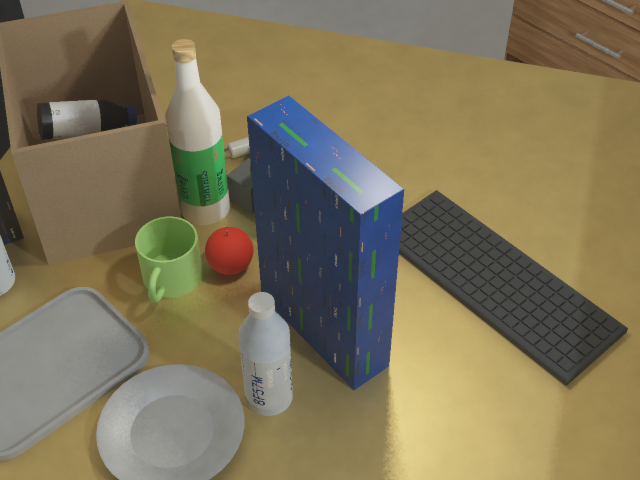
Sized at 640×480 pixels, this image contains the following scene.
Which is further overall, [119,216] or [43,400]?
[119,216]

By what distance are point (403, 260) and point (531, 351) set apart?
0.771 ft

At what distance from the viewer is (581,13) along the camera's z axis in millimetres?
2228

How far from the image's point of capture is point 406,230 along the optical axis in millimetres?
1392

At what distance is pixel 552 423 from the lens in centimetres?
118.9

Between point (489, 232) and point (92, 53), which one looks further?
point (92, 53)

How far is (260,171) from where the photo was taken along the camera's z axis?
1131 mm

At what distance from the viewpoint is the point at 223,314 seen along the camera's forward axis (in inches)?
51.55

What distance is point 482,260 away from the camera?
1.35m

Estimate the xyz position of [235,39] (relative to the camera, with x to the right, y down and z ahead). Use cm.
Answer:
(-15.7, -37.2, 174.3)

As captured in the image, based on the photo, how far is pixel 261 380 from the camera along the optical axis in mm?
1140

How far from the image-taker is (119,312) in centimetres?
129.9

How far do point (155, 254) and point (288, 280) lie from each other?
0.819 feet

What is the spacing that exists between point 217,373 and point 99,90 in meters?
0.56

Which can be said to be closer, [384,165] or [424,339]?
[424,339]

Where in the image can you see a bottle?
[265, 357]

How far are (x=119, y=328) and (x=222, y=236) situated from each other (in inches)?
7.48

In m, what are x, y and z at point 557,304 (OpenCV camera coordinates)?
(0.327, 0.089, 1.296)
